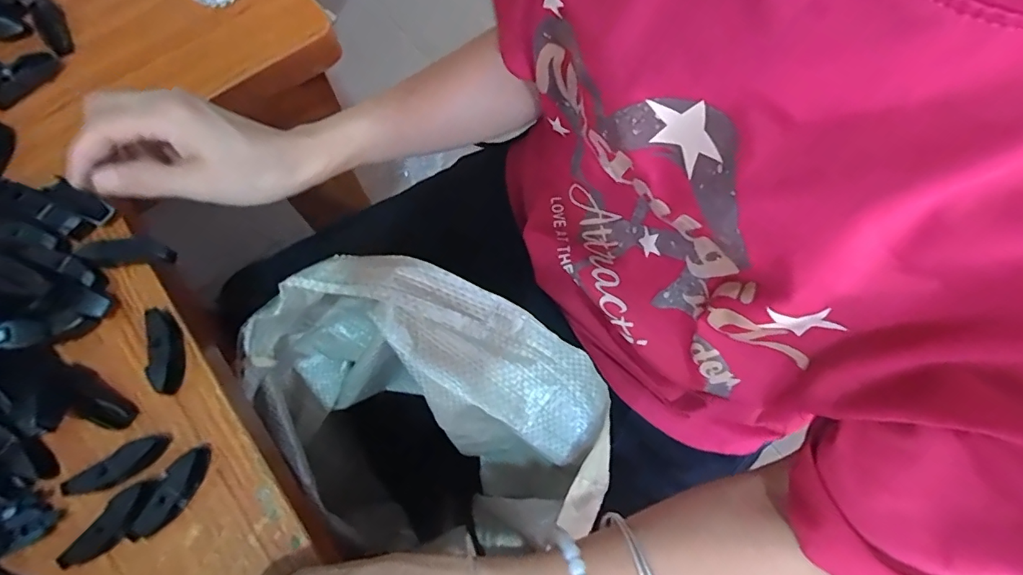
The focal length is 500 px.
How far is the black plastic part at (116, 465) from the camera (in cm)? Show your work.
Edge pixels: (68, 495), (167, 434)
Actual size ≈ 6.5 cm
Size in pixels = sqrt((167 - 68)^2 + (495 - 434)^2) = 116 px
Depth = focal length * actual size / size in pixels = 500 * 6.5 / 116 = 28.0 cm
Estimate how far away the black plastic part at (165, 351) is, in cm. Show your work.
Edge pixels: (164, 309), (166, 395)
Actual size ≈ 5.1 cm
Size in pixels = sqrt((166 - 164)^2 + (395 - 309)^2) = 86 px
Depth = focal length * actual size / size in pixels = 500 * 5.1 / 86 = 29.7 cm
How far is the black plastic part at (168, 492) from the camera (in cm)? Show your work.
Edge pixels: (206, 445), (136, 540)
Actual size ≈ 6.5 cm
Size in pixels = sqrt((206 - 136)^2 + (540 - 445)^2) = 118 px
Depth = focal length * actual size / size in pixels = 500 * 6.5 / 118 = 27.5 cm
